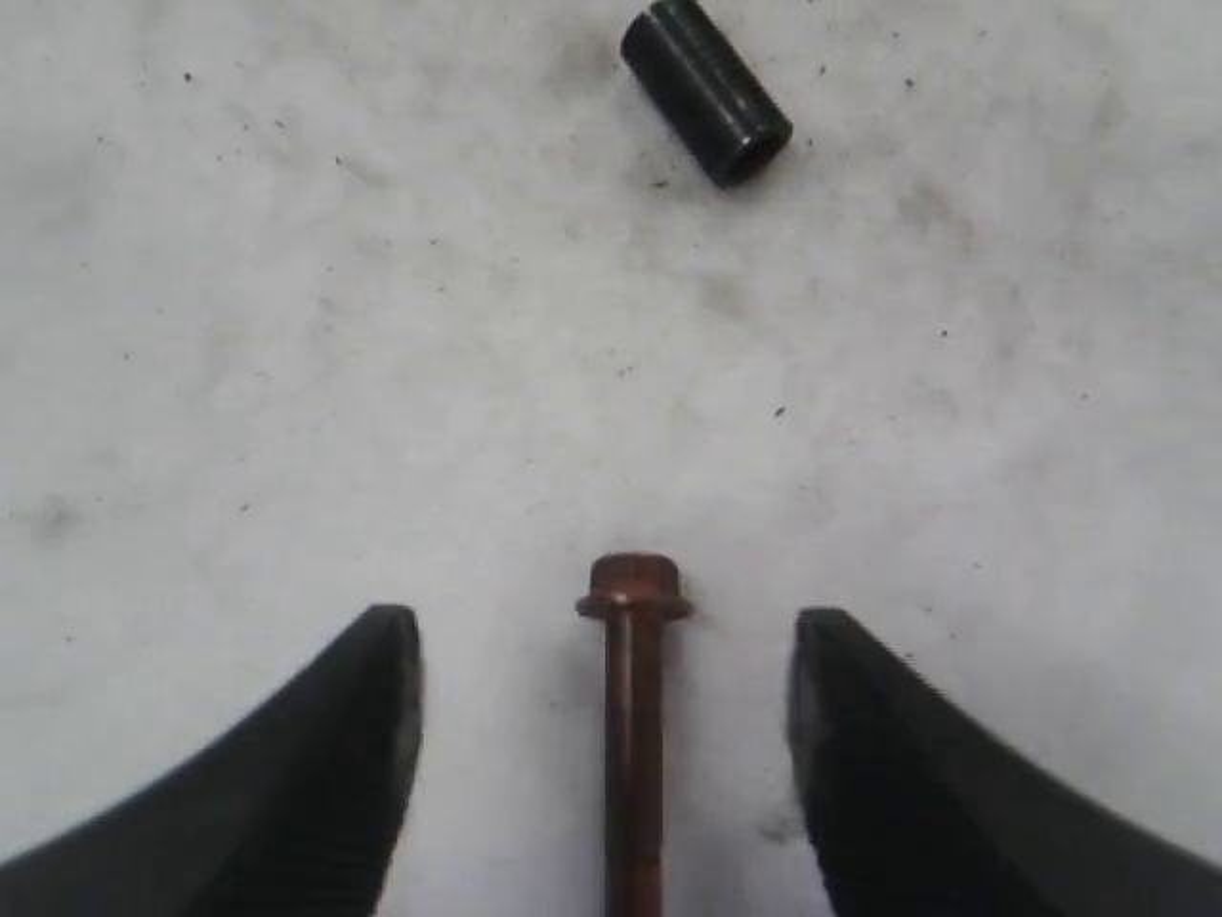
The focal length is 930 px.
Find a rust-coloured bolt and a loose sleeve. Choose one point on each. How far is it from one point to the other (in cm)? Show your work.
Rust-coloured bolt: at (632, 763), depth ≈ 15.7 cm
Loose sleeve: at (705, 92), depth ≈ 17.6 cm
Difference across the image ≈ 12.0 cm
Depth difference = 17.6 - 15.7 = 1.9 cm
Total distance = √(difference across the image² + depth difference²) = √(12.0² + 1.9²) = 12.1 cm
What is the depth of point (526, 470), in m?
0.178
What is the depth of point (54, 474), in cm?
17.9
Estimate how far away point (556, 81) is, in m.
0.194
